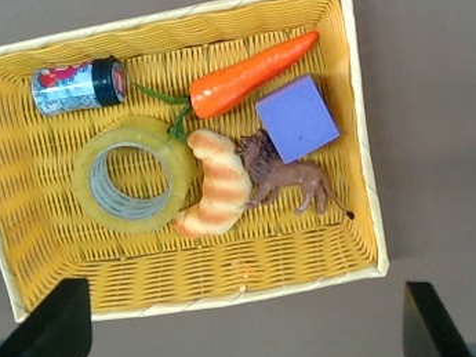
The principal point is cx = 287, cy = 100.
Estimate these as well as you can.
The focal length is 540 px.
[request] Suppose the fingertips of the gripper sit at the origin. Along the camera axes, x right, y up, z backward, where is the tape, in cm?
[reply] (-15.6, -5.6, -37.7)
